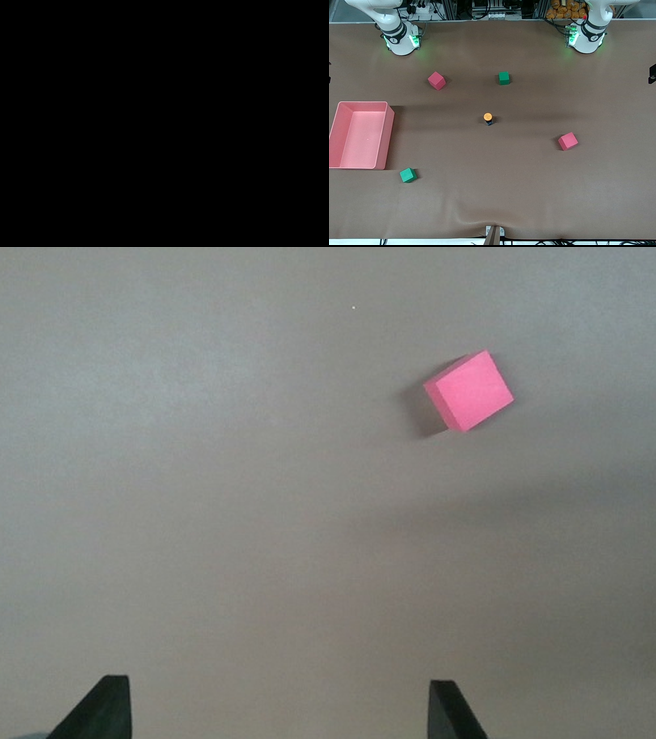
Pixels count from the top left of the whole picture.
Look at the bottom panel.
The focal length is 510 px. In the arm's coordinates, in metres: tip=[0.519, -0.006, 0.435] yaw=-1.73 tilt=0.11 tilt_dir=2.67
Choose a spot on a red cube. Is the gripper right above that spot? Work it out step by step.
Red cube: pixel (469, 390)
Where the gripper would land: (315, 497)
Gap right in the picture: about 0.159 m
Gap up in the picture: about 0.117 m
Picture right, in the arm's axes = (cos(yaw), sin(yaw)) = (cos(-1.73), sin(-1.73)) = (-0.159, -0.987)
Picture up, in the arm's axes = (-sin(yaw), cos(yaw)) = (0.987, -0.159)
Move = gap right * picture right + gap up * picture up = 0.159 * (-0.159, -0.987) + 0.117 * (0.987, -0.159) = (0.090, -0.176) m
Target = tip + move = (0.519, -0.006) + (0.090, -0.176) = (0.609, -0.182) m
Distance to move = sqrt(0.090^2 + (-0.176)^2) = 0.198 m
Lined up (within 0.02 m)? 0.198 >= 0.02, so no
